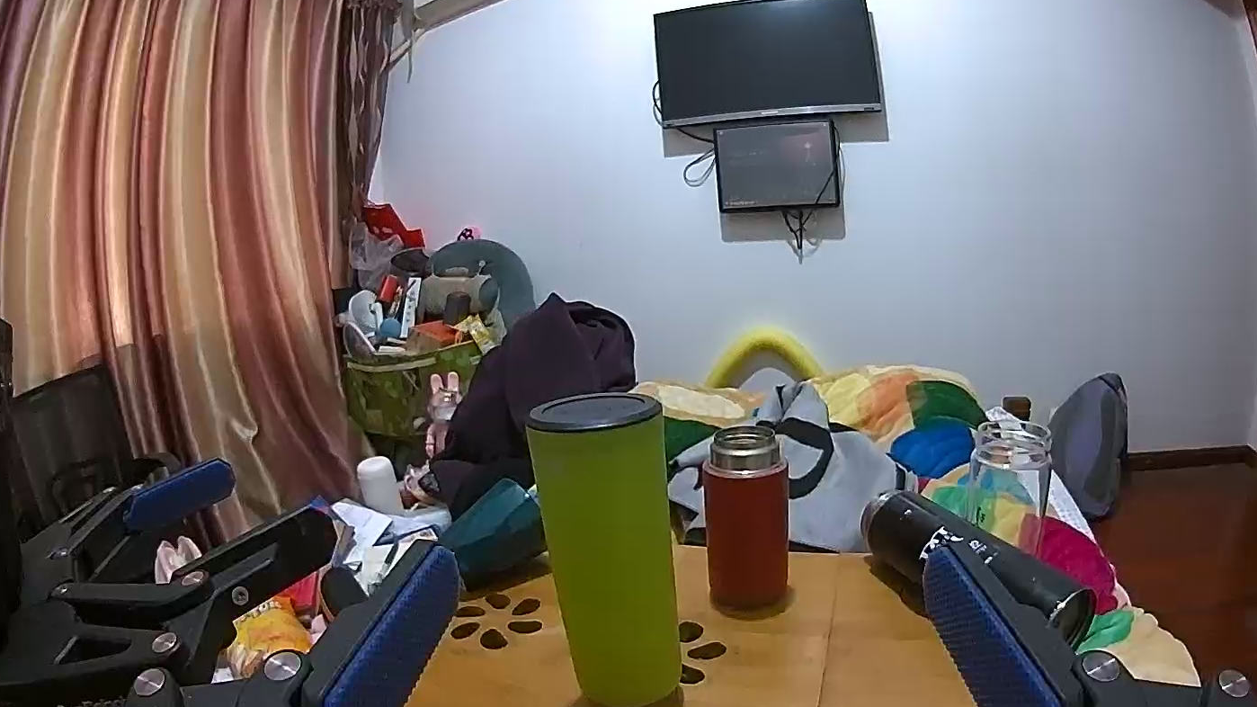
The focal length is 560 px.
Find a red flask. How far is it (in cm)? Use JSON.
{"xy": [746, 520], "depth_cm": 37.3}
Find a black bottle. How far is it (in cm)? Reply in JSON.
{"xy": [910, 532], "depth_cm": 37.7}
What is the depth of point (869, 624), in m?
0.35
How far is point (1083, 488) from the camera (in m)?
1.41
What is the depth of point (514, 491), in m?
0.45
